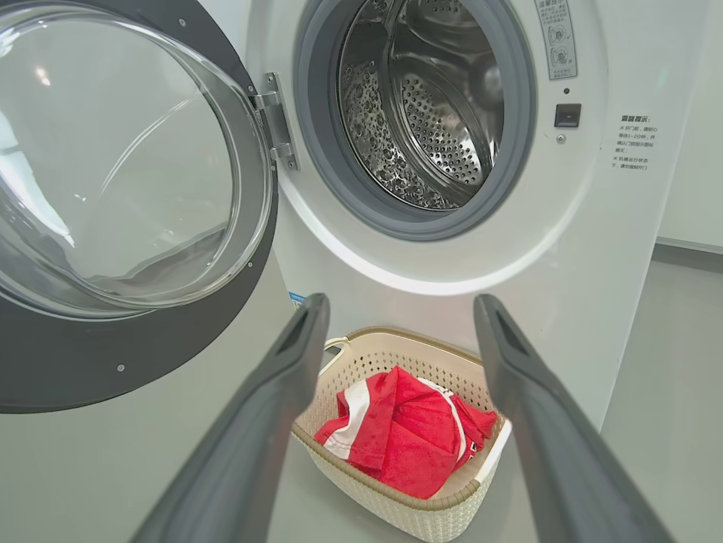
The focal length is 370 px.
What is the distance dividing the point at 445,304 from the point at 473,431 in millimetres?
186

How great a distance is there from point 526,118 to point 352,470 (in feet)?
1.39

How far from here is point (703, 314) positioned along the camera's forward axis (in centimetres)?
71.5

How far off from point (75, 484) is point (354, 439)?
540mm

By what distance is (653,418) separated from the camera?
0.54 m

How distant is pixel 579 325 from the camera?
1.383 feet

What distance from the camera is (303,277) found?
708mm

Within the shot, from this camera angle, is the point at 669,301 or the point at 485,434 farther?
the point at 669,301

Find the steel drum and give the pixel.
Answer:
[433, 98]

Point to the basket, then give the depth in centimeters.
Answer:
(418, 513), 39.5 centimeters

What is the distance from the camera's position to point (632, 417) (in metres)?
0.55

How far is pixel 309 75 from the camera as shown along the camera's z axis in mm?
521

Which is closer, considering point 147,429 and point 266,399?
point 266,399

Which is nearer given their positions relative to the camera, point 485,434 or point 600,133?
point 600,133

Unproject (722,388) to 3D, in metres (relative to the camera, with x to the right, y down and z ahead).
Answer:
(0.616, 0.197, 0.553)

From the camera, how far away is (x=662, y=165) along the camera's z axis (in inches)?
12.18

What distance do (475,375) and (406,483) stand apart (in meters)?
0.18

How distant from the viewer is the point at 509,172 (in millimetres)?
411

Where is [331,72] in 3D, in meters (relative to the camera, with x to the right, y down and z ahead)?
(-0.041, -0.278, 0.540)
